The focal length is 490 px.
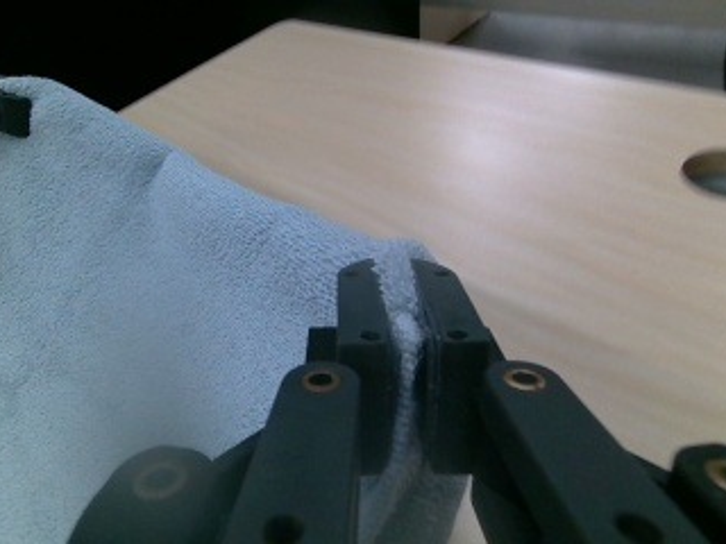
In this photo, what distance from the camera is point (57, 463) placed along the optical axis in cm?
21.9

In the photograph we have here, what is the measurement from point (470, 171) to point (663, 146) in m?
0.124

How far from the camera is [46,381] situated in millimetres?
246

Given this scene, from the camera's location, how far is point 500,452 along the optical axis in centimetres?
6.2

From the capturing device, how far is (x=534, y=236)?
0.971 feet

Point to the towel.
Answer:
[96,341]

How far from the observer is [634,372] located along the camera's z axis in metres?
0.227

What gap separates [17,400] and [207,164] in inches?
9.96

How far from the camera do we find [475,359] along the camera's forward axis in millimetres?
78

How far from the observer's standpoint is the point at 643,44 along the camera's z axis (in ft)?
4.613

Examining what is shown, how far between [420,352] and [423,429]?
0.043 feet

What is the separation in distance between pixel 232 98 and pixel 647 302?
43.5cm

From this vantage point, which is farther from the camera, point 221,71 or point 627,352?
point 221,71

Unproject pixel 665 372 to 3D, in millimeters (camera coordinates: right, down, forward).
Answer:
(135, 45, 224)

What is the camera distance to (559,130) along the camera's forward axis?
36.1 centimetres

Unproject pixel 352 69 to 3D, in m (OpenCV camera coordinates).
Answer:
(-0.011, -0.207, 0.501)

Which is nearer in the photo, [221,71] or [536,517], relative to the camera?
[536,517]

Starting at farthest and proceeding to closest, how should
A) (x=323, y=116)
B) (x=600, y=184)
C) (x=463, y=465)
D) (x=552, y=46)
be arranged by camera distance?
(x=552, y=46), (x=323, y=116), (x=600, y=184), (x=463, y=465)
